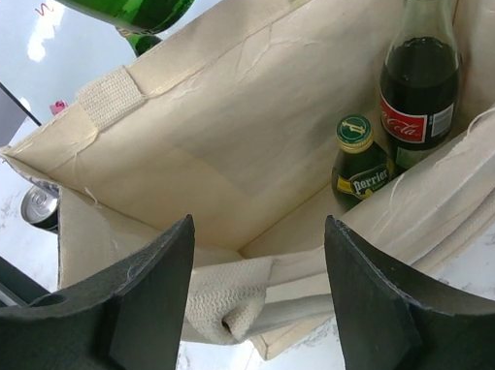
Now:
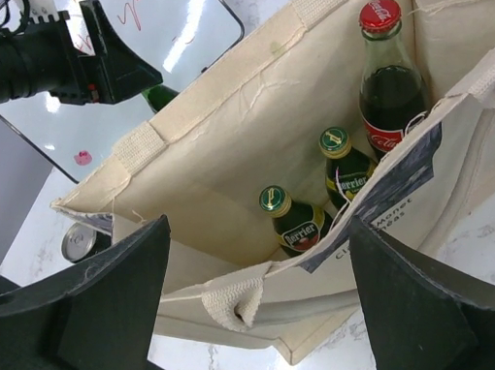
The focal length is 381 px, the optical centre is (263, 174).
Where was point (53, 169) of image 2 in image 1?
[26, 118]
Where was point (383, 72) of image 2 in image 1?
[417, 43]
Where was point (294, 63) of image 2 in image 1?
[313, 17]
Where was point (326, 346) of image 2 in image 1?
[305, 343]
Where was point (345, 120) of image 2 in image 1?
[358, 97]
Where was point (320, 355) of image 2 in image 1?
[297, 353]
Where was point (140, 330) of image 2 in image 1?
on the gripper
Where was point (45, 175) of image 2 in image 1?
[18, 123]
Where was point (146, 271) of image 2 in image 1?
on the gripper
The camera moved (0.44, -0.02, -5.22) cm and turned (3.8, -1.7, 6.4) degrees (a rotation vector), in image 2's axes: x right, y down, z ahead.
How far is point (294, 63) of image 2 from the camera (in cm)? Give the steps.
Same point in image 1: (313, 17)
Lens distortion: small
Corrected for the turn = (313, 17) rotated by (-3.8, 1.7, -6.4) degrees = (307, 40)
Shift in y = 40 - 63 = -23 px
Pixels from centre = 40 - 174 = -134 px
Depth = (focal length · move down - pixels from centre · move ahead) / shift = (381 · (-0.02) - (-134) · (-5.22)) / (-23) = (-7.62 - 699.48) / (-23) = -707.1 / (-23) = 30.7 cm
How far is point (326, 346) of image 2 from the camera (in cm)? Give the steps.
Same point in image 1: (305, 343)
Lens distortion: small
Corrected for the turn = (305, 343) rotated by (-3.8, 1.7, -6.4) degrees = (339, 368)
Shift in y = 368 - 346 = 22 px
Pixels from centre = 368 - 174 = 194 px
Depth = (focal length · move down - pixels from centre · move ahead) / shift = (381 · (-0.02) - 194 · (-5.22)) / 22 = (-7.62 - (-1012.68)) / 22 = 1005.06 / 22 = 45.7 cm
